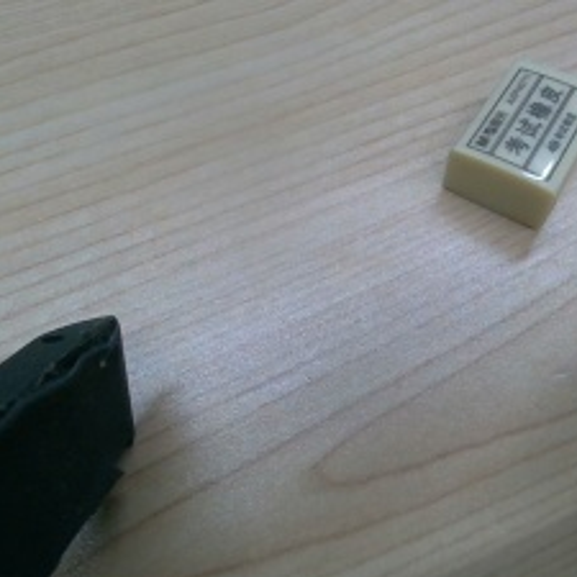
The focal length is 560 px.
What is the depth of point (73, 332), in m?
0.078
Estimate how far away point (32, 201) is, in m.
0.121
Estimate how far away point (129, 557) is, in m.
0.090
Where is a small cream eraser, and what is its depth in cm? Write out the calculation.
Position in the image: (514, 152)
Opposite edges: (478, 115), (572, 163)
Apparent span = √((572 - 478)² + (163 - 115)²) = 106 px
Physical span ≈ 2.1 cm
Depth = focal length · physical span / apparent span = 560 · 2.1 / 106 = 11.1 cm
